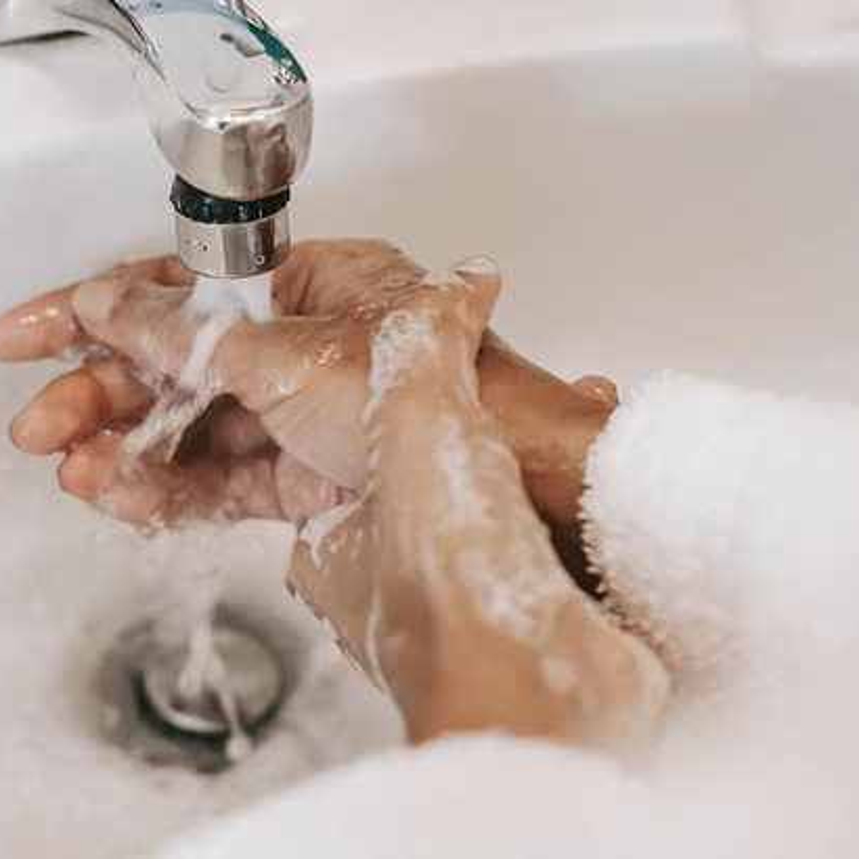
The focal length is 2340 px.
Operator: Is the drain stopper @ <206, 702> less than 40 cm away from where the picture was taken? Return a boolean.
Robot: false
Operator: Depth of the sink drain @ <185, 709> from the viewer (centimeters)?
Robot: 60.5 cm
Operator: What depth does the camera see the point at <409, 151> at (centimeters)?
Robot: 59.2 cm
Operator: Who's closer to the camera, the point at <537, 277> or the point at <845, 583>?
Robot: the point at <845, 583>
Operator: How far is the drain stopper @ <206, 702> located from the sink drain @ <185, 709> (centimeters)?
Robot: 0.6 cm
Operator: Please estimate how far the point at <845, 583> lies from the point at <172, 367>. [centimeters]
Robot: 16.7 cm
